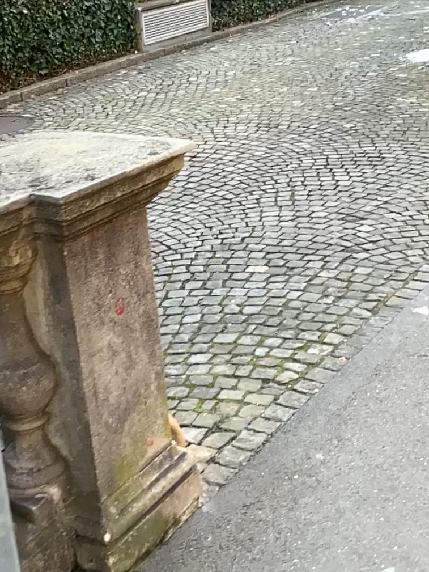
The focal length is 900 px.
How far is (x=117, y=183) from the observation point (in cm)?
205

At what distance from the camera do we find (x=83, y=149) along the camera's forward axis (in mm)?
2111

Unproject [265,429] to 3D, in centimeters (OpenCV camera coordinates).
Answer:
(17, 47, 305)

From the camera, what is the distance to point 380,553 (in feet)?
7.98

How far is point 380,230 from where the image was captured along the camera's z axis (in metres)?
4.78

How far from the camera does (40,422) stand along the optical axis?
7.21 ft

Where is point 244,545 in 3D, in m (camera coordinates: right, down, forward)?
(0.08, 0.68, 2.48)

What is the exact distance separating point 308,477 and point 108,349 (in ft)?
2.70

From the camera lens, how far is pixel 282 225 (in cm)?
497

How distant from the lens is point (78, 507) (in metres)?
2.35

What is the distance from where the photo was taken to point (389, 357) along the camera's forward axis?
3486mm

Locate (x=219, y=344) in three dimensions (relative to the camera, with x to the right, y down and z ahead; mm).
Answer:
(18, 238, 3708)

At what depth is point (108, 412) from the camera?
234cm
